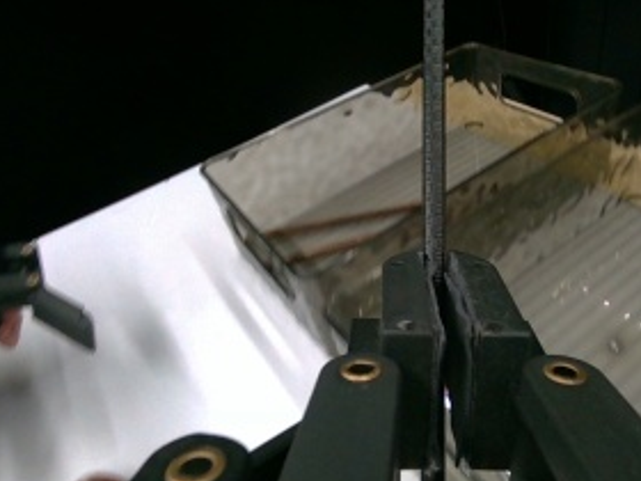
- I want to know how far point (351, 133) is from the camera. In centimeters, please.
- 41.3 centimeters.
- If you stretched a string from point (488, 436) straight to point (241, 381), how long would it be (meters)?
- 0.254 meters.
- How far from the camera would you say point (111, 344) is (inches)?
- 14.2 inches.
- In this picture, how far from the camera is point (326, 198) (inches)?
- 16.7 inches.
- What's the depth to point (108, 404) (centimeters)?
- 32.1 centimeters.
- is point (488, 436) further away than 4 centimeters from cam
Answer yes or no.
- Yes.
